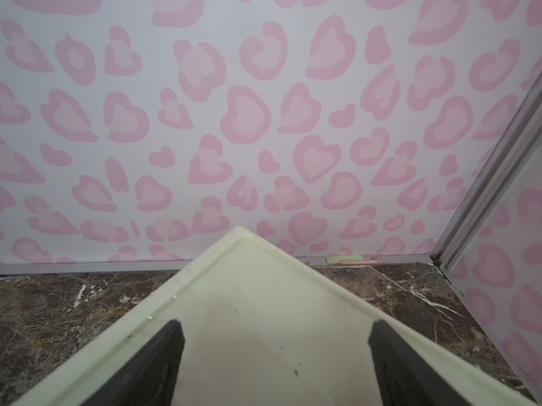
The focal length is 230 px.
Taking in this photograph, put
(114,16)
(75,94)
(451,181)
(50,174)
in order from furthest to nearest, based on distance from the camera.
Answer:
(451,181) > (50,174) > (75,94) > (114,16)

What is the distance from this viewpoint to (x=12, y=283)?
1.241 feet

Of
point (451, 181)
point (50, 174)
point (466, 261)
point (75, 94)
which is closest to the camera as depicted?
point (75, 94)

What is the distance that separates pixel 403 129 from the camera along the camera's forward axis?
334mm

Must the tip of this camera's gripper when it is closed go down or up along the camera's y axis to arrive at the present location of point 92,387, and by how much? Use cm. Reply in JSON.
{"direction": "down", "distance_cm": 2.4}

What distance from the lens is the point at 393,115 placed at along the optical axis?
323mm

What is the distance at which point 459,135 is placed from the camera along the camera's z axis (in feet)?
1.121

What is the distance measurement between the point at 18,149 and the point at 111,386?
0.418 m

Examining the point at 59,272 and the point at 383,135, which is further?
the point at 59,272

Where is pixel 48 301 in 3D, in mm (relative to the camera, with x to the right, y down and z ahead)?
(-343, 142, 357)

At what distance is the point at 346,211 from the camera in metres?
0.410

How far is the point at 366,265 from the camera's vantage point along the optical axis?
1.430 feet

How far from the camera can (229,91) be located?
29.9 cm

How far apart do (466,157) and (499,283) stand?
21.0cm

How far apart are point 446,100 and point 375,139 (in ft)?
0.337

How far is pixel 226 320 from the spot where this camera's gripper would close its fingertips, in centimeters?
6.4

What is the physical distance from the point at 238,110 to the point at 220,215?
0.559 feet

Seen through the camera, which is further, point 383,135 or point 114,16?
point 383,135

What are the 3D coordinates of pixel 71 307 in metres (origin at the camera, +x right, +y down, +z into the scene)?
(-0.300, 0.148, 0.349)

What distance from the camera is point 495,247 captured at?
384mm

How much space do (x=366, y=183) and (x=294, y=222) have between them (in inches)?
5.48

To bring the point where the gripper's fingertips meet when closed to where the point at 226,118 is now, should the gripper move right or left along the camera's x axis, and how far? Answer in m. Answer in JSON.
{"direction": "left", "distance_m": 0.063}

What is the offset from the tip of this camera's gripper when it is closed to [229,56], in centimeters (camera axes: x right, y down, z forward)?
(-5.3, -21.7, 18.4)

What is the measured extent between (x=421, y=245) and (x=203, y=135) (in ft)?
1.529

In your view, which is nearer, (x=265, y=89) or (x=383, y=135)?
(x=265, y=89)

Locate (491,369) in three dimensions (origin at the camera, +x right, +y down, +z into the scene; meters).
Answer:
(0.296, 0.209, 0.297)

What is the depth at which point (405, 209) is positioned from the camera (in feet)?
1.358
